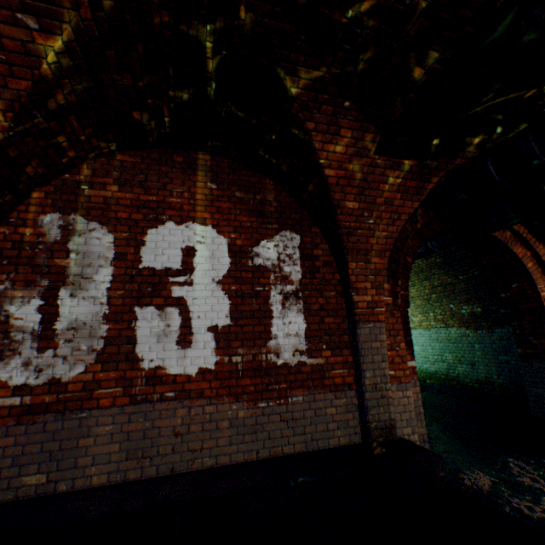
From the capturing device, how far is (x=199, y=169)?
154 inches

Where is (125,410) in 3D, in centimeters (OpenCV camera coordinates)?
(-162, 152, 300)

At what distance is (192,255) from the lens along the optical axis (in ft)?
11.8

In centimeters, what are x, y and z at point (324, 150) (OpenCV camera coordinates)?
(63, -147, 328)

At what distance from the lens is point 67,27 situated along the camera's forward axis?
219 centimetres

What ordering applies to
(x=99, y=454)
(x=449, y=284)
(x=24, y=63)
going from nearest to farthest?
(x=24, y=63) → (x=99, y=454) → (x=449, y=284)

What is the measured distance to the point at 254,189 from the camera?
4074 millimetres

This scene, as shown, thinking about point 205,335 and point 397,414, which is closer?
point 205,335

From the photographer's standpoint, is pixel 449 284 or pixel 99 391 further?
pixel 449 284

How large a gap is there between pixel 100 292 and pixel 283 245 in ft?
7.88

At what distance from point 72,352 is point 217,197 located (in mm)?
2562

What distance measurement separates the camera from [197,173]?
3.88 meters

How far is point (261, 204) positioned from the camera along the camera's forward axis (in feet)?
13.3

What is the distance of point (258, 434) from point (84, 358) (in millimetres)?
2183

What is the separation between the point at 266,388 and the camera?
3459mm

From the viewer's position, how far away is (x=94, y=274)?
3.23 metres

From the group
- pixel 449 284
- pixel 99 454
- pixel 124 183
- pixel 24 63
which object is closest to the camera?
pixel 24 63

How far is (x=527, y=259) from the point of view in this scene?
5406mm

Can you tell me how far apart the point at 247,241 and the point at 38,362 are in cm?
272

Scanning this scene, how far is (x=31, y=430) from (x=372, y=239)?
15.0 ft

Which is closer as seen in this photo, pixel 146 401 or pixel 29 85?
pixel 29 85

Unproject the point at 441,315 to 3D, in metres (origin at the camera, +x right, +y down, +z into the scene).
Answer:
(5.07, 1.29, 8.17)

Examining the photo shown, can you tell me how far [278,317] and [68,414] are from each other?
254 cm
